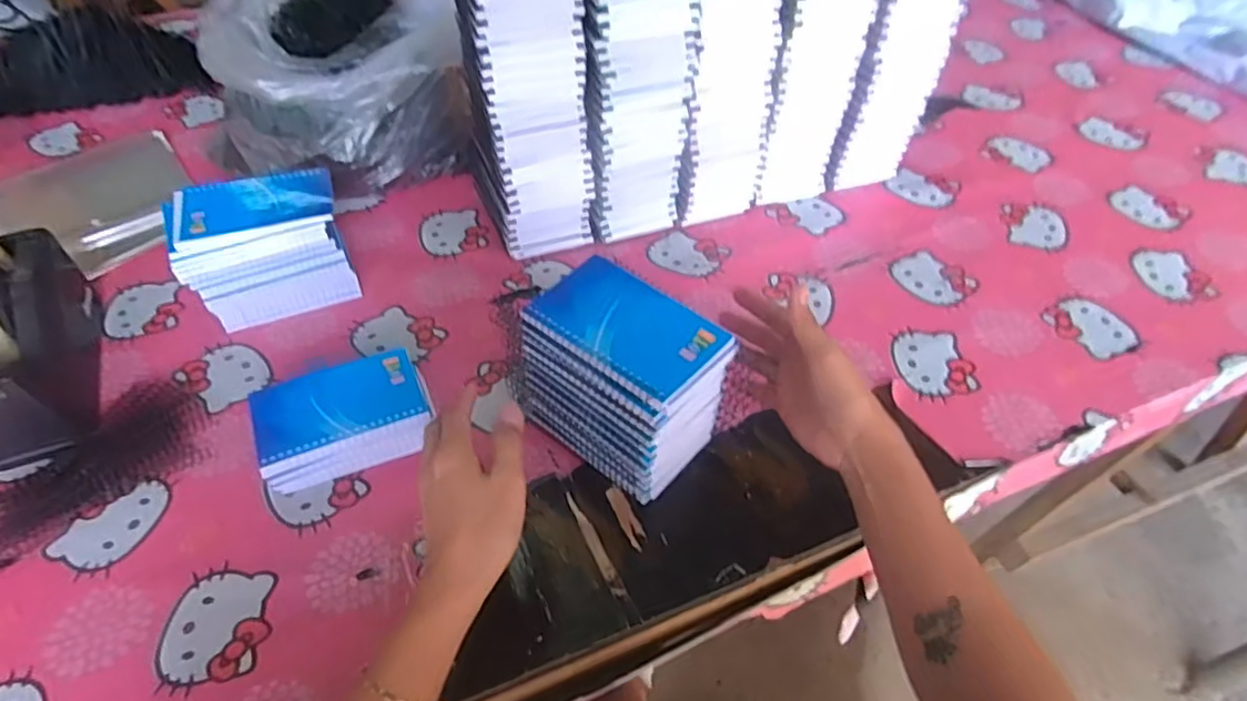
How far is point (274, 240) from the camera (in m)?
0.612
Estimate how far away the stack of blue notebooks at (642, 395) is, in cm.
53.2
